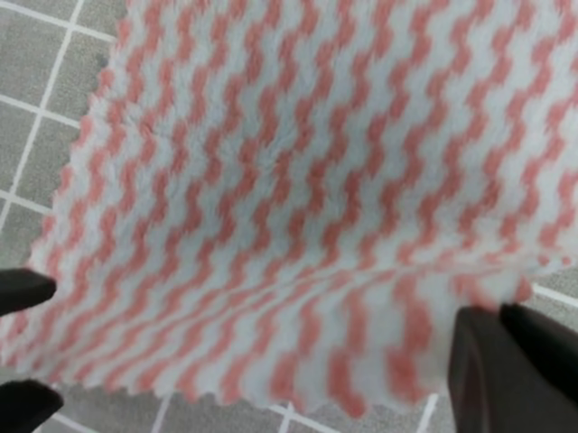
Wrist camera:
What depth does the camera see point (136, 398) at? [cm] 24 cm.
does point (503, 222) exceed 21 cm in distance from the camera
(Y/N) N.
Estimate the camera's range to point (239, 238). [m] 0.18 m.
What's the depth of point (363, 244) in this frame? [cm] 18 cm.
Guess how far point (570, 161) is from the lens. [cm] 17 cm.
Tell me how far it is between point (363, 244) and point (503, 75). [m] 0.07 m.
